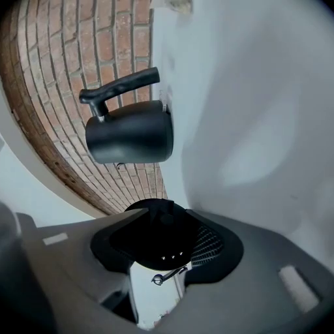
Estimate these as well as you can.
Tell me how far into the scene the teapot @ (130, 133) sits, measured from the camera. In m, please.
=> 0.135m.
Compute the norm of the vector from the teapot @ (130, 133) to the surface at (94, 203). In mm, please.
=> 1014mm.
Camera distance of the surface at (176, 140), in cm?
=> 14.1cm.
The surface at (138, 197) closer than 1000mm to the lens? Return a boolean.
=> True
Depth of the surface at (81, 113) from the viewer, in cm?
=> 26.1cm.
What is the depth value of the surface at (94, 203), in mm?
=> 797mm.
